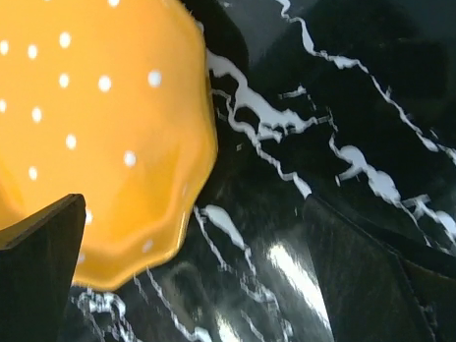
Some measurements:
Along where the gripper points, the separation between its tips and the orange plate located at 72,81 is 3 inches.
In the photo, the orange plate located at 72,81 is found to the left of the gripper.
